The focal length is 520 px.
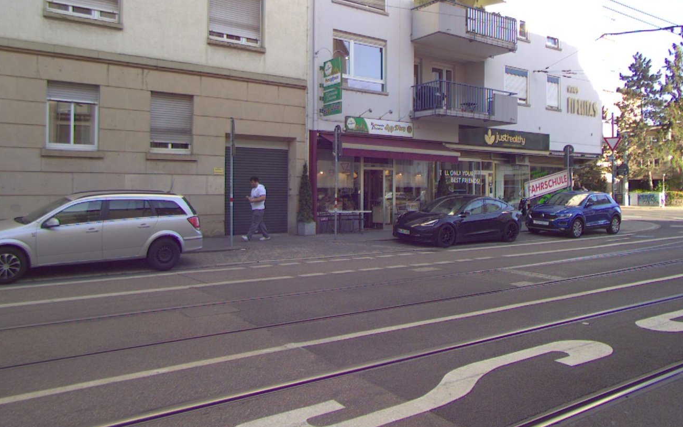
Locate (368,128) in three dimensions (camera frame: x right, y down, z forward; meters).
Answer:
(0.96, -2.87, 17.98)

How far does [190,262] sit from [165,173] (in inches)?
166

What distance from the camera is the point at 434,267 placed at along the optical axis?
9.85 metres

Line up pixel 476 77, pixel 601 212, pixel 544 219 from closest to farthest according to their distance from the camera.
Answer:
pixel 544 219
pixel 601 212
pixel 476 77

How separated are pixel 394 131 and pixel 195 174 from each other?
24.8 ft

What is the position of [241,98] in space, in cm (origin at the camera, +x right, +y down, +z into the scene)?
(-300, -330, 1515)

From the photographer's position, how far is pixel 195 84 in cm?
1433

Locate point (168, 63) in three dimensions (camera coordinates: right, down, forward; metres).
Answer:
(-4.74, -3.95, 13.77)

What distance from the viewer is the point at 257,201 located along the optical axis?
47.5ft

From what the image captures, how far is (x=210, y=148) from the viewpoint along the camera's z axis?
14.7 m

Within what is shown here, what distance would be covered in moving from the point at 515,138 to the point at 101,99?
16870 millimetres

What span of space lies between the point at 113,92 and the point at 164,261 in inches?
211

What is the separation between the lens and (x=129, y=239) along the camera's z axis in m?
9.85

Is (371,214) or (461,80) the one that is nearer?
(461,80)

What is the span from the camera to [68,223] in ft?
30.3

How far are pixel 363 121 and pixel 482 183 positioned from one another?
7.98m

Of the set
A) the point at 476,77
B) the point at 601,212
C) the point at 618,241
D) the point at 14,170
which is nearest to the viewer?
the point at 14,170

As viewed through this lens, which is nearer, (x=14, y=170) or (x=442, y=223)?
(x=14, y=170)

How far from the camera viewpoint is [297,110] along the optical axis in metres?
16.3

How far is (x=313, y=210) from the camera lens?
54.7 feet

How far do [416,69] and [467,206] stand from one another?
255 inches

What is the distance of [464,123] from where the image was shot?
68.0ft

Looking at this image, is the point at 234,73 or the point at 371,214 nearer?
the point at 234,73
